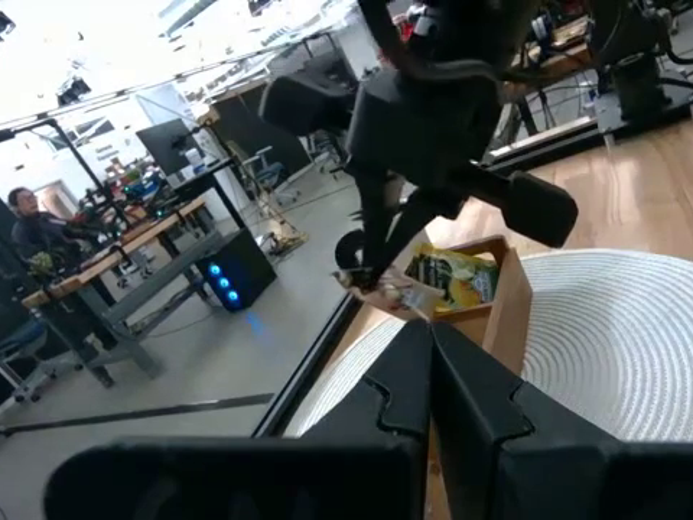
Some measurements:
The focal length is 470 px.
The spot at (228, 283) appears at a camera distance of 347.9 cm.
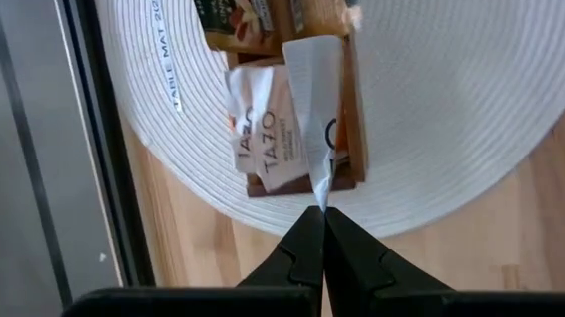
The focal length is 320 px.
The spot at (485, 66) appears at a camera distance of 20.7 cm.
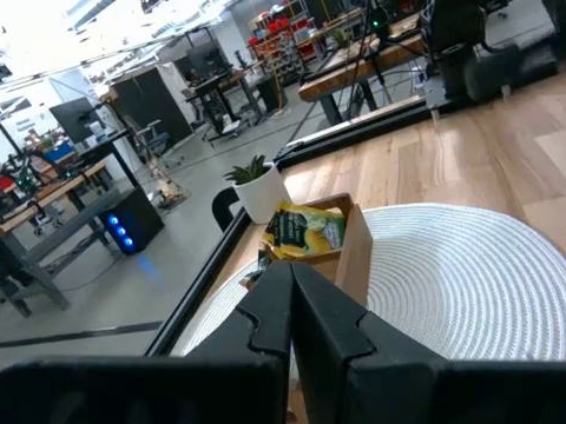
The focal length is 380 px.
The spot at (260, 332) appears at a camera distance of 6.4 cm.
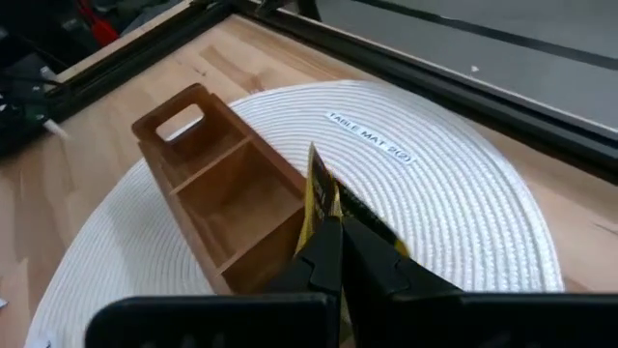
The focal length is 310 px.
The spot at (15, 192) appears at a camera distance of 35.9 cm.
